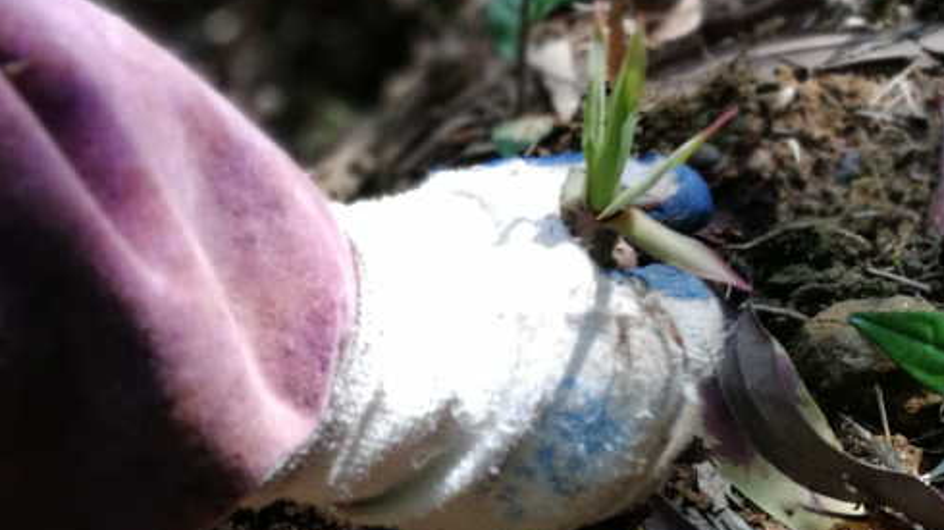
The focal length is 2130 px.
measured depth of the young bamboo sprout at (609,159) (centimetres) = 50.1
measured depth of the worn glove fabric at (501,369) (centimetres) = 48.1
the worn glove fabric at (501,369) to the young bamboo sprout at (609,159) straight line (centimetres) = 5.8
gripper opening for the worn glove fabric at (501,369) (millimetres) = 86
